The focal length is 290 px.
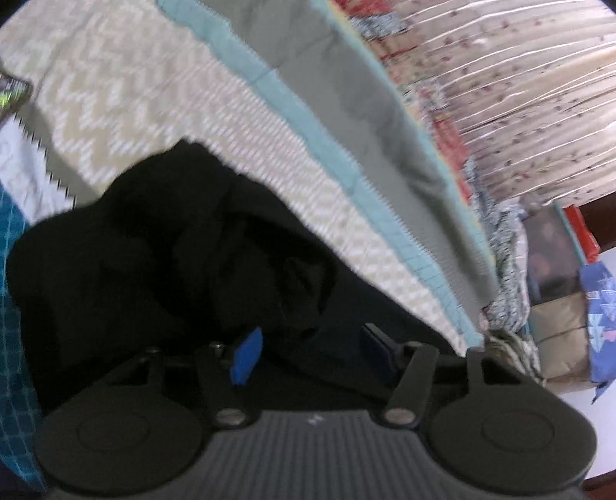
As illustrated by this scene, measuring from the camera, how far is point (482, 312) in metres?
0.858

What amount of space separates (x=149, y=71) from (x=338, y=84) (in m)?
0.386

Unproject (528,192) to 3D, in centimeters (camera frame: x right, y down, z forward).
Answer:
(116.0, -39.6, 122.1)

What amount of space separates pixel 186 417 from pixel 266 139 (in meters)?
0.318

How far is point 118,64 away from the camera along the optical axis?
17.8 centimetres

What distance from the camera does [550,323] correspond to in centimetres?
82.9

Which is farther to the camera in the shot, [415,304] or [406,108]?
[406,108]

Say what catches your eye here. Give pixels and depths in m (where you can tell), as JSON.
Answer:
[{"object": "floral curtain", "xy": [520, 77], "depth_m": 0.828}, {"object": "black pants", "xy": [185, 269]}]

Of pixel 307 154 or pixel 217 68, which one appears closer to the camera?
pixel 217 68

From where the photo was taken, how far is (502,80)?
0.882m

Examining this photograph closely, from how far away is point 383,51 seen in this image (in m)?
0.663

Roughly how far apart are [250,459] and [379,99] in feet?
2.059

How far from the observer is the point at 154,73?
0.210 metres

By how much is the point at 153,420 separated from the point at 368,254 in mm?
389

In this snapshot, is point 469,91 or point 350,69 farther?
point 469,91

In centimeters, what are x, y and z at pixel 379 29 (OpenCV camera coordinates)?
(19.7, -73.1, 65.4)

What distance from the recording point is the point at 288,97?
0.383m

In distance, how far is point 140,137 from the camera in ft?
0.611
